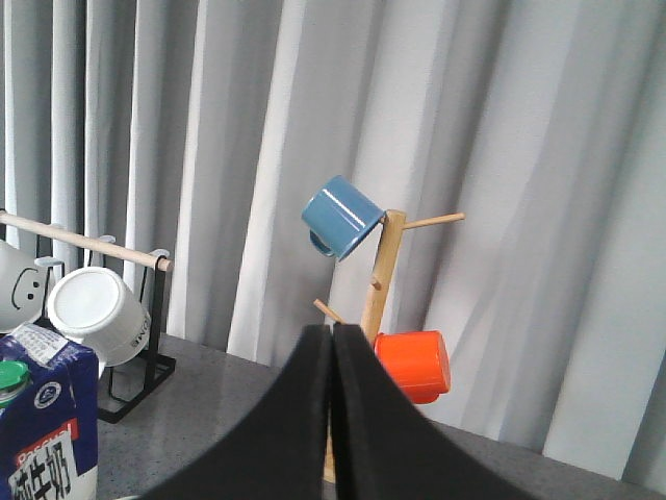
The depth of the spot at pixel column 80, row 457 is 35.8 centimeters.
The range from the camera to the spot at pixel column 303, row 285 is 73.9 centimeters.
From the lens, the spot at pixel column 85, row 221 is about 75.4 centimeters away.
Of the spot at pixel column 555, row 33 and the spot at pixel column 167, row 150, the camera is closer to the spot at pixel column 555, row 33.
The scene depth at the spot at pixel column 256, row 74 is 68.5 centimeters.
Looking through the camera, the spot at pixel column 498, row 170 is about 59.6 centimeters away.
